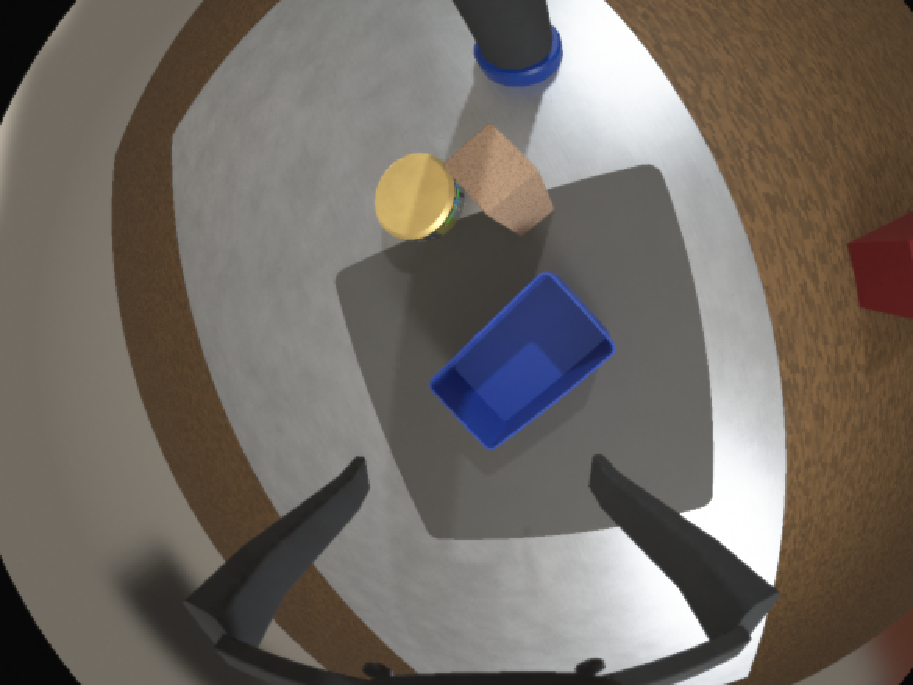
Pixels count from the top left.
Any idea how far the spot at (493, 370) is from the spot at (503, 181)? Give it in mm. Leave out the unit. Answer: 194
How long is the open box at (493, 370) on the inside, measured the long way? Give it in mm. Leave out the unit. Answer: 137
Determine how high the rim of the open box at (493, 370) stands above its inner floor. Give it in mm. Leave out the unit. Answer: 59
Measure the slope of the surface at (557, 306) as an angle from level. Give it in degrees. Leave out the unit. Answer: 0
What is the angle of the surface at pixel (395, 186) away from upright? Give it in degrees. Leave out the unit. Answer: 90
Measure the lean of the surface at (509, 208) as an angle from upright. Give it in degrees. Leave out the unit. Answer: 0
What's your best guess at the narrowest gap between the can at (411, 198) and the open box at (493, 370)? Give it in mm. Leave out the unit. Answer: 96
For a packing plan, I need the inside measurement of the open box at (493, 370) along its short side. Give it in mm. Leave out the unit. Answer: 78
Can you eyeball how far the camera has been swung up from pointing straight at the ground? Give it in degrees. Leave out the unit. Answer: 24
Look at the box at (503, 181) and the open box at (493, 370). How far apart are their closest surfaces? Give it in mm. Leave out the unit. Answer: 42
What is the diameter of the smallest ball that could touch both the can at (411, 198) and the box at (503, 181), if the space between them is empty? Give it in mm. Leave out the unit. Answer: 26
